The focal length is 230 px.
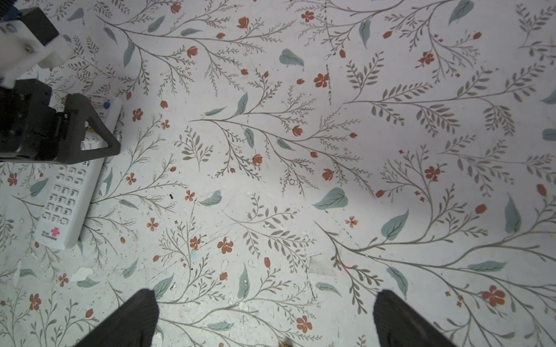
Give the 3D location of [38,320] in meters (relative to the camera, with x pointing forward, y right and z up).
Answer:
(0.261, -0.290, -0.167)

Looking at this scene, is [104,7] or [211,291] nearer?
[211,291]

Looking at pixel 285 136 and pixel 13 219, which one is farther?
pixel 13 219

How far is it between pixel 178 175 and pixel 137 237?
0.274 feet

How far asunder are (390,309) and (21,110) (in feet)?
0.979

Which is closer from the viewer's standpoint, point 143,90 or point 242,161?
point 242,161

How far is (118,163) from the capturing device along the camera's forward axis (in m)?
0.281

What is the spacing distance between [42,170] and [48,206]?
0.246ft

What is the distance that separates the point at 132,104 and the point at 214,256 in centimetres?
21.6

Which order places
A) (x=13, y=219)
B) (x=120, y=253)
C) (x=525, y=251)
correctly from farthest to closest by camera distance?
(x=13, y=219) > (x=120, y=253) > (x=525, y=251)

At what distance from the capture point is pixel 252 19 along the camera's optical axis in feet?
0.939

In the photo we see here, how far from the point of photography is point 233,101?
0.271 m

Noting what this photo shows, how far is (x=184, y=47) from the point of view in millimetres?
295

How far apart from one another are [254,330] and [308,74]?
0.859ft

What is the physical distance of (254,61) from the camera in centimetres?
27.6

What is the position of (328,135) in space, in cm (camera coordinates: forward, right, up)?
(24.7, 5.4, 3.8)

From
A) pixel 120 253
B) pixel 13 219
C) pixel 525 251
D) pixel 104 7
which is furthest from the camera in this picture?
pixel 104 7

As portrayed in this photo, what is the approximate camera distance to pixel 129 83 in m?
0.299

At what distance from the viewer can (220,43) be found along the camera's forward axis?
287mm

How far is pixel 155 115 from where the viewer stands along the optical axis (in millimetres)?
284

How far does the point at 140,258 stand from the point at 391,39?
364 mm

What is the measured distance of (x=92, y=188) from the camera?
0.891ft

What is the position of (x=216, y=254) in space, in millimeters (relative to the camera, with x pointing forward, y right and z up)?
(243, -67, -83)
